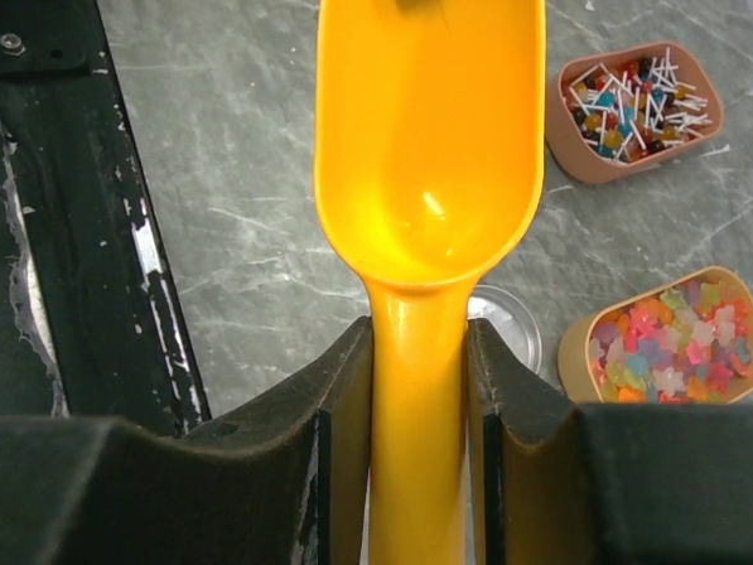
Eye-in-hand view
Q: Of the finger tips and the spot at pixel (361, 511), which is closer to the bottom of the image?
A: the spot at pixel (361, 511)
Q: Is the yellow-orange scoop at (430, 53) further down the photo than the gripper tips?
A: no
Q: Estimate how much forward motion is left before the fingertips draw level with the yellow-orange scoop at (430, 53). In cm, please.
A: 6.1 cm
